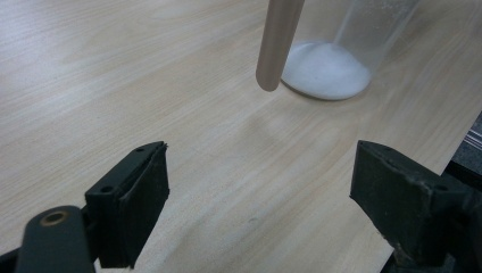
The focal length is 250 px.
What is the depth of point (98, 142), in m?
0.15
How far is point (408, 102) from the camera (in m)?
0.19
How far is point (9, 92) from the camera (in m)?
0.17
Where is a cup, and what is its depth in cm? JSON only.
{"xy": [365, 34], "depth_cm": 14.2}
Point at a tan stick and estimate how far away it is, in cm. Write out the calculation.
Position in the image: (275, 42)
Opposite edges: (263, 39), (290, 47)
Size in the image = √((290 - 263)² + (47 - 39)²) = 28 px
Actual size ≈ 1.5 cm
Distance = focal length × actual size / size in the image = 250 × 1.5 / 28 = 13.4 cm
